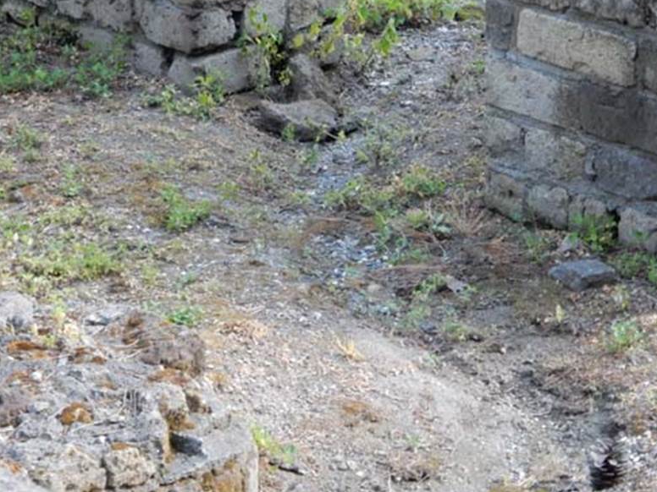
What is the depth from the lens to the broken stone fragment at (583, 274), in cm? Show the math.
Edge pixels: (552, 279), (612, 267)
Physical size across the view: about 22.7 cm
Apparent size = sqrt((612 - 552)^2 + (279 - 267)^2) = 61 px
Focal length: about 1640 px
Depth = focal length * physical size / apparent size = 1640 * 22.7 / 61 = 610.3 cm
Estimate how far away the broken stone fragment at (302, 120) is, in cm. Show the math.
Edge pixels: (256, 119), (339, 119)
Physical size across the view: about 39.0 cm
Apparent size = 339 - 256 = 83 px
Depth = focal length * physical size / apparent size = 1640 * 39.0 / 83 = 770.6 cm
